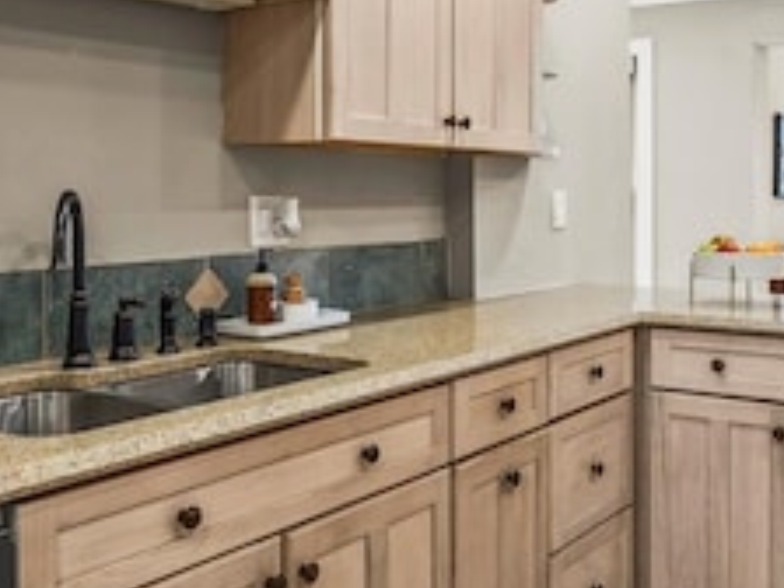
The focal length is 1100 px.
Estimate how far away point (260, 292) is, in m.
2.53
